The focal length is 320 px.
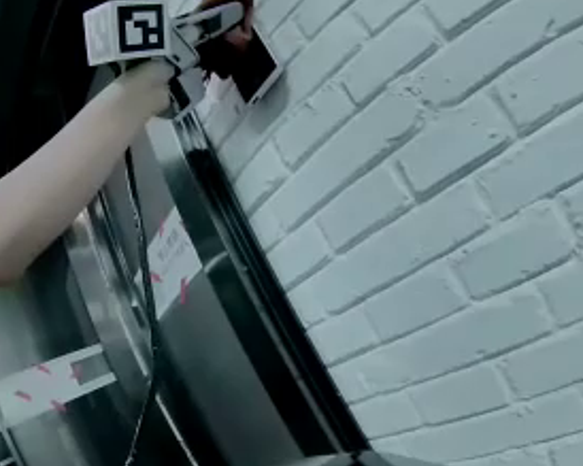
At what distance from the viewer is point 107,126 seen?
1.162 feet

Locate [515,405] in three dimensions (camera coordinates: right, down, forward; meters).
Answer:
(0.242, 0.184, 0.261)

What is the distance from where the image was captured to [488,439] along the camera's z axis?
0.280 metres

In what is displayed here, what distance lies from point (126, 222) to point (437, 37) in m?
1.247

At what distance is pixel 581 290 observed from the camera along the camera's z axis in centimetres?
22.3

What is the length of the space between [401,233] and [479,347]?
15.7 centimetres

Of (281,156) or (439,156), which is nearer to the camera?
(439,156)

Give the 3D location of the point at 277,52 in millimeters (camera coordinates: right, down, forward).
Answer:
(-26, -255, 448)

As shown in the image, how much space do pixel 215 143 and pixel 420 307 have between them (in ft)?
1.344

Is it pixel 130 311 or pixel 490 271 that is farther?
pixel 130 311

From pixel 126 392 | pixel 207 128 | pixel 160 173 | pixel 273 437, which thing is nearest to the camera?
pixel 207 128

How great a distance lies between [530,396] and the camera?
251 millimetres

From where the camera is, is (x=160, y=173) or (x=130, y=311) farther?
(x=130, y=311)

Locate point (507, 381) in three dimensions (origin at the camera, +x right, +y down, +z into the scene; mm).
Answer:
(230, 156, 269)

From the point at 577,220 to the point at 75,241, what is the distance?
2547 mm

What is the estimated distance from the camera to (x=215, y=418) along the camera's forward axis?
3.307ft

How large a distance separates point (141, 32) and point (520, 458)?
66.2 centimetres

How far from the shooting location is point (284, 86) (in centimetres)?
44.4

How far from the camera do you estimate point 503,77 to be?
267 millimetres

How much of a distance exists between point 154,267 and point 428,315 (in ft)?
3.371

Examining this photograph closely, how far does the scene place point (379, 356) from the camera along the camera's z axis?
0.373 m

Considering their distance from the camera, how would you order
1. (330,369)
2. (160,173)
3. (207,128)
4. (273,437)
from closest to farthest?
(330,369)
(207,128)
(273,437)
(160,173)

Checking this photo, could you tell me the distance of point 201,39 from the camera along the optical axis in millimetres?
410
